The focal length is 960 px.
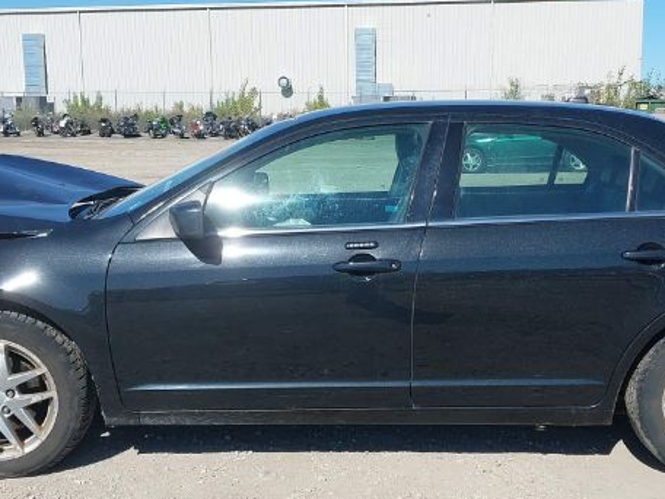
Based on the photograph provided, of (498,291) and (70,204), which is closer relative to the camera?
(498,291)

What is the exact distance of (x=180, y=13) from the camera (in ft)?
175

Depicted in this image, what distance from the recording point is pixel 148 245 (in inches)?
163

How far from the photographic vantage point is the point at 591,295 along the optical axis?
13.1 ft

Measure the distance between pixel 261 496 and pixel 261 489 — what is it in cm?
8

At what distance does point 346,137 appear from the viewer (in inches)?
170

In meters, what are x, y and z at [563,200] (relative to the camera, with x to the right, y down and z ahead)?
(1.01, -0.21, 4.17)

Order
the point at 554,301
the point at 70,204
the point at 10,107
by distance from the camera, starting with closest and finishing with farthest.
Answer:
the point at 554,301, the point at 70,204, the point at 10,107

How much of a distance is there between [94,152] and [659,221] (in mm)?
30629

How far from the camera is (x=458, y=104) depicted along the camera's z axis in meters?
4.38

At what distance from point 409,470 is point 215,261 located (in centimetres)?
127

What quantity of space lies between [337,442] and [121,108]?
5098 centimetres

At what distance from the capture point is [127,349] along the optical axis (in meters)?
4.12

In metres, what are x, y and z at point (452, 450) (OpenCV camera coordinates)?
(0.57, 0.95, 4.47)

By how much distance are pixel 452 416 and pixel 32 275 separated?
1894 millimetres

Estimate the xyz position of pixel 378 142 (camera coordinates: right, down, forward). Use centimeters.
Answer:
(21, -48, 433)

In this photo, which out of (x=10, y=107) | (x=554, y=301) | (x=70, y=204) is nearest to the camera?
(x=554, y=301)

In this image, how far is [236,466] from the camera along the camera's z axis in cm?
433

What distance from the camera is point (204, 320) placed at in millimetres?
4071

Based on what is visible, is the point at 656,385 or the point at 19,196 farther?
the point at 19,196

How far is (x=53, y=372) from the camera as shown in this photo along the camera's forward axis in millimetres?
4152

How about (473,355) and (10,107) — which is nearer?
(473,355)

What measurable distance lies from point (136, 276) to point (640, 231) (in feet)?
7.04
